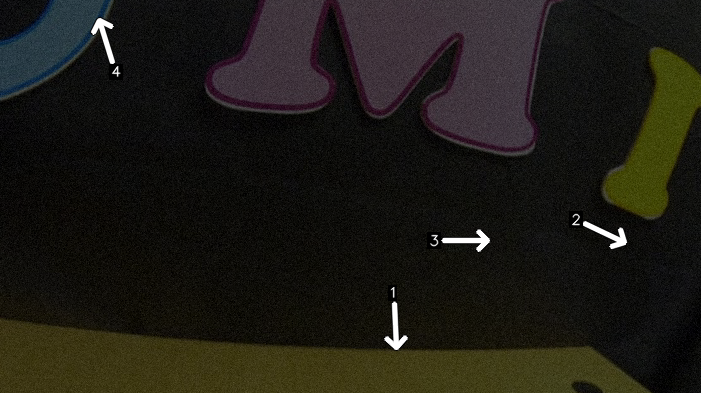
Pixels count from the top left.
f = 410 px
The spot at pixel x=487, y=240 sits 48.6 cm from the camera.
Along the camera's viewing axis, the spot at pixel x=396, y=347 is 51.6 cm out.
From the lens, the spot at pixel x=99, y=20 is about 31.2 cm away.
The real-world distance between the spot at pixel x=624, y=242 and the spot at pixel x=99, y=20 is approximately 75.2 cm.
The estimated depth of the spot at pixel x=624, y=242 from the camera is 53.4 cm.
